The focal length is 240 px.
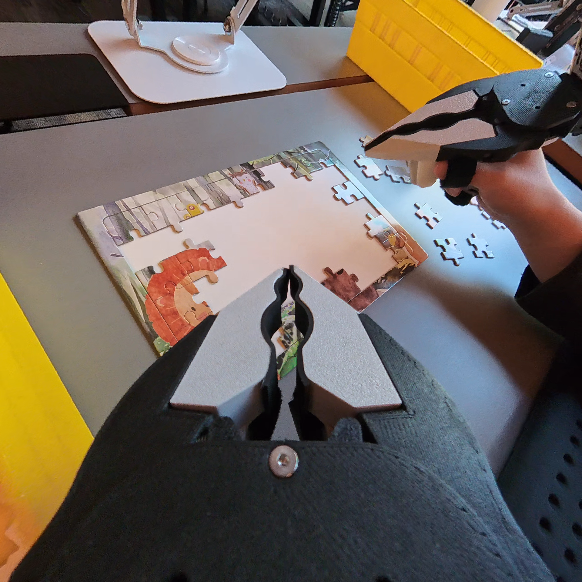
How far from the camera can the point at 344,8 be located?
7.375ft

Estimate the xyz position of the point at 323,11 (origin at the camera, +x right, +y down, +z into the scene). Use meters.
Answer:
(0.252, -2.163, 1.886)

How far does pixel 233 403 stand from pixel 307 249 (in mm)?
209

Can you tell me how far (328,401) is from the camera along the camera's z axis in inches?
2.65

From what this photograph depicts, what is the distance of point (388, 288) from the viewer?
0.265m

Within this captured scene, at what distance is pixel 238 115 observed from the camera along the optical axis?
0.319 m

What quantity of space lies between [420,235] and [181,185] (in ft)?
0.952

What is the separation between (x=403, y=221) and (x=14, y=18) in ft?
7.424

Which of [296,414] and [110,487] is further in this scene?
[296,414]

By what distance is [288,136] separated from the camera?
327 millimetres

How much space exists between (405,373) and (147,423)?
7.1cm

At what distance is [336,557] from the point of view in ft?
0.127

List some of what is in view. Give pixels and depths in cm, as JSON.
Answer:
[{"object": "yellow bin", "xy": [425, 53], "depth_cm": 38.4}, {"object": "brown animal", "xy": [341, 280], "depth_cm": 25.4}, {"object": "lion", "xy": [179, 292], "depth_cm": 20.5}, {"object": "jigsaw board", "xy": [283, 220], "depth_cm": 26.6}, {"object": "white stand", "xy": [188, 63], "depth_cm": 32.4}]

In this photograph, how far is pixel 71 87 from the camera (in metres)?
0.265

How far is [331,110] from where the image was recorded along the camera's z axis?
1.252 feet

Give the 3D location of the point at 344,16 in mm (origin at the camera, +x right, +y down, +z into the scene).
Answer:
(524, -2685, 2392)

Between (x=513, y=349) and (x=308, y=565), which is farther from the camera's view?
(x=513, y=349)
